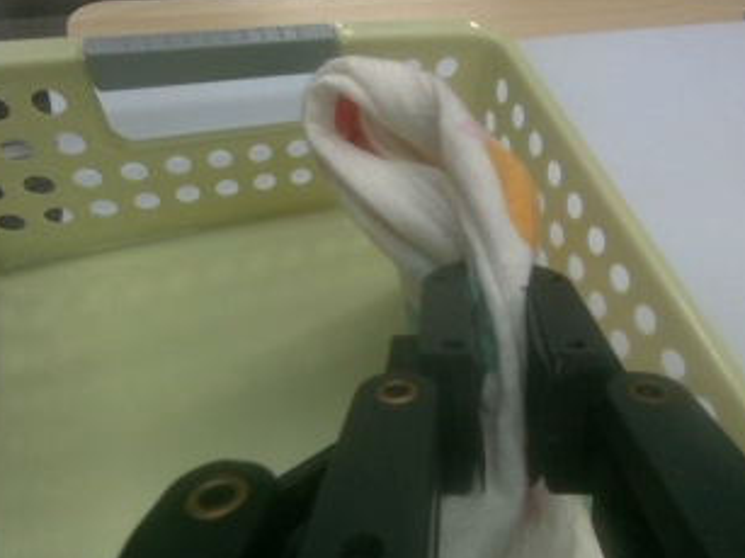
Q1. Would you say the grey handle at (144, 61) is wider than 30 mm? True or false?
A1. False.

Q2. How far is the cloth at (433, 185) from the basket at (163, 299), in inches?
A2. 5.7 in

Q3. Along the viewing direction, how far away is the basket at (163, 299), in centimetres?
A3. The basket at (163, 299) sits about 20.5 cm away.

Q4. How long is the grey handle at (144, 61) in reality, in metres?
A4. Roughly 0.077 m at its longest.

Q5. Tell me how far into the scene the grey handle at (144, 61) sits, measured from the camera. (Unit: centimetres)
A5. It's 16.3 cm away.

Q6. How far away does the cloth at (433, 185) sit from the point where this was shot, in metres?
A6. It's roughly 0.112 m from the lens.

